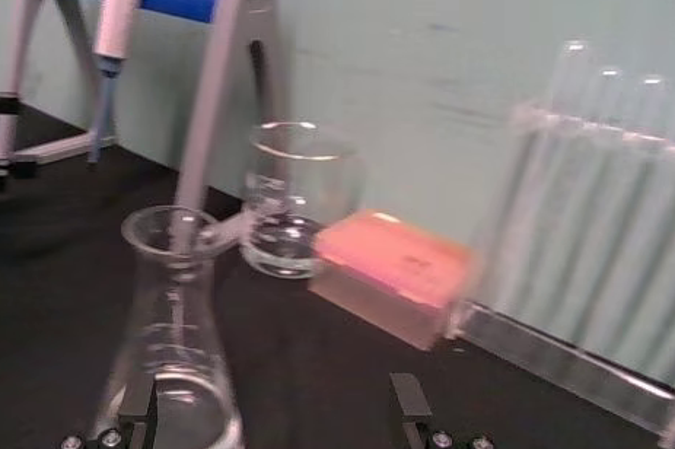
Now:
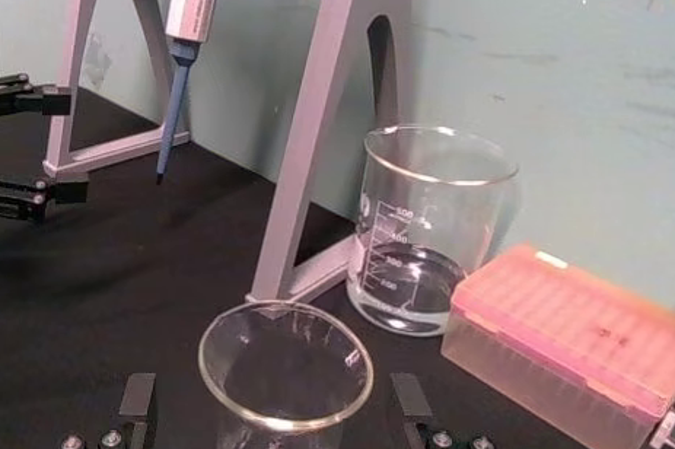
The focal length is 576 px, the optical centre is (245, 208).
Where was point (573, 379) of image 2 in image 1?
[391, 291]
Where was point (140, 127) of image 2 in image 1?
[71, 133]
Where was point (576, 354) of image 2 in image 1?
[393, 275]
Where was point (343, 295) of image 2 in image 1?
[238, 256]
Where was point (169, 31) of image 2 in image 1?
[97, 50]
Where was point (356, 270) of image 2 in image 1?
[246, 232]
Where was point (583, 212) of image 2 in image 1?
[408, 182]
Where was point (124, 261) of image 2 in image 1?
[65, 234]
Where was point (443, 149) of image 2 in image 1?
[309, 139]
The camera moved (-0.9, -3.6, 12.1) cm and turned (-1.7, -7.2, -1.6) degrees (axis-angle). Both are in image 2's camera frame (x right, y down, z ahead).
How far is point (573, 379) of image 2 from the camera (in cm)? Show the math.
In image 1: (391, 291)
Lens distortion: small
Corrected for the turn = (391, 291) rotated by (1.7, 7.2, 1.6) degrees = (468, 282)
Parallax in x = 468 - 573 = -105 px
Pixels from centre = 468 - 245 = 223 px
Depth = (focal length · move right - pixels from centre · move ahead) / parallax = (576 · (-0.9) - 223 · 12.1) / (-105) = (-518.4 - 2698.3) / (-105) = -3216.7 / (-105) = 30.6 cm
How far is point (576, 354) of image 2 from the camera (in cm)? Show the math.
In image 1: (393, 275)
Lens distortion: small
Corrected for the turn = (393, 275) rotated by (1.7, 7.2, 1.6) degrees = (471, 265)
Parallax in x = 471 - 576 = -105 px
Pixels from centre = 471 - 245 = 226 px
Depth = (focal length · move right - pixels from centre · move ahead) / parallax = (576 · (-0.9) - 226 · 12.1) / (-105) = (-518.4 - 2734.6) / (-105) = -3253 / (-105) = 31.0 cm
